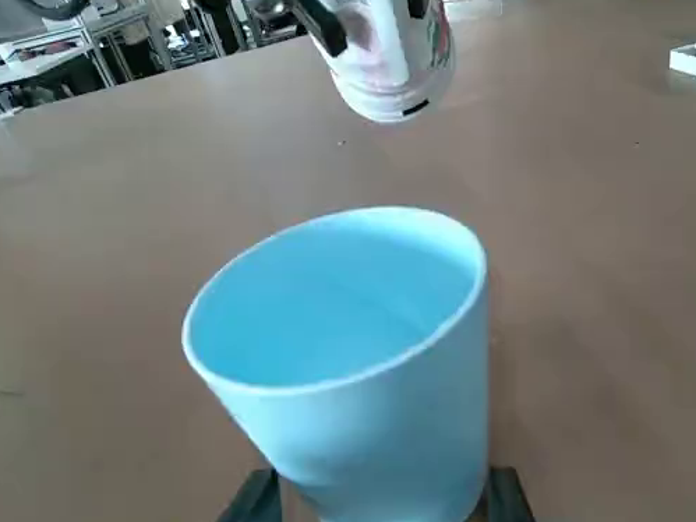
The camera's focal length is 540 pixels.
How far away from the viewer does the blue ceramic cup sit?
171 mm

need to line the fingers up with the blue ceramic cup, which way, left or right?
left

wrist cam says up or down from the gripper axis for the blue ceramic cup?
up

